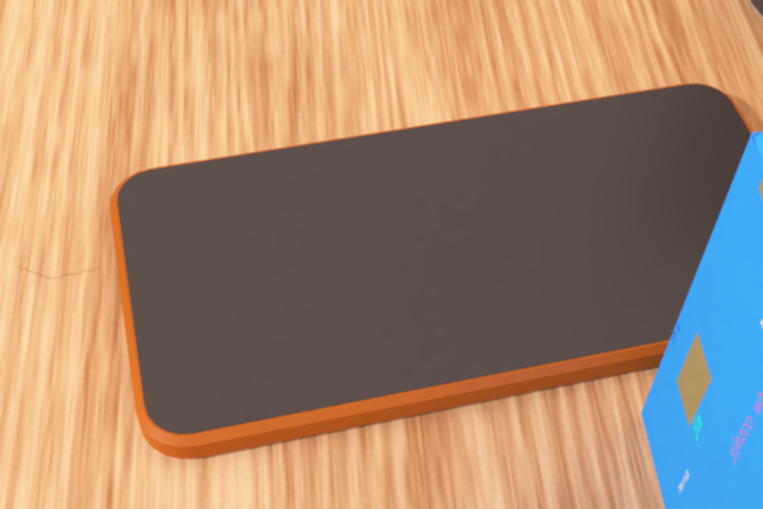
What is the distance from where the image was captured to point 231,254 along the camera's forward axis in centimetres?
25.7

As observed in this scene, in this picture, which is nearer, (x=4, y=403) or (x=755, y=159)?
(x=755, y=159)

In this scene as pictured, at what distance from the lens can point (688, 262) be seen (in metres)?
0.258

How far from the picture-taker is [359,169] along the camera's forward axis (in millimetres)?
273

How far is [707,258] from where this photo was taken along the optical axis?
0.198 metres

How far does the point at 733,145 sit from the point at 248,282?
0.122 meters

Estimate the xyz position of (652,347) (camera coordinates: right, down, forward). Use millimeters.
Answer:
(57, 20, 245)

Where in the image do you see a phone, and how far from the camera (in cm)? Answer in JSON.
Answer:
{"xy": [416, 265], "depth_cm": 25.6}

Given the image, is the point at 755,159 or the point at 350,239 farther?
the point at 350,239

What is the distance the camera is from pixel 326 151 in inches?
10.88

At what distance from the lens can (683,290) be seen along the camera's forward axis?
0.832 feet

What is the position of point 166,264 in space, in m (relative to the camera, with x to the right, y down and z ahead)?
(-0.047, 0.002, 0.254)

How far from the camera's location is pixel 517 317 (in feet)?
0.814

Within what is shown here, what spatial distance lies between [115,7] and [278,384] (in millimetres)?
135

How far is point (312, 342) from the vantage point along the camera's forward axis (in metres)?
0.243

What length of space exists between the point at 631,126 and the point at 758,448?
0.396 feet

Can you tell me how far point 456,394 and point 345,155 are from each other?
2.70 inches
